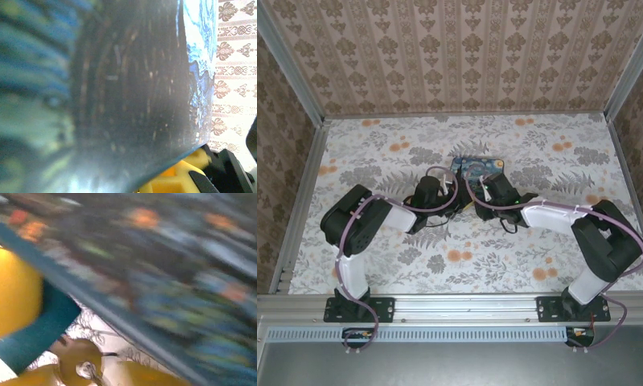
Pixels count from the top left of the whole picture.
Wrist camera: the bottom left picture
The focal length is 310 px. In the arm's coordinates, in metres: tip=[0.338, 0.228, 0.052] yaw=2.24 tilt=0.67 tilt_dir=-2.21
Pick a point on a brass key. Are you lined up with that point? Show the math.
Brass key: at (78, 362)
Where the gripper would land if lowered straight down: (88, 376)
Error right in the image ~ -0.001 m
Error up in the image ~ 0.005 m
Image right, in the arm's axes = (cos(yaw), sin(yaw)) = (cos(2.24), sin(2.24)) = (-0.620, 0.784)
Image up, in the arm's axes = (-sin(yaw), cos(yaw)) = (-0.784, -0.620)
Move = error right * image right + error up * image up = -0.001 * (-0.620, 0.784) + 0.005 * (-0.784, -0.620) = (-0.003, -0.004) m
Goal = tip + move = (0.338, 0.228) + (-0.003, -0.004) = (0.335, 0.224) m
Length of the move = sqrt((-0.003)**2 + (-0.004)**2) = 0.005 m
Lined up (within 0.02 m)? 0.005 < 0.02, so yes
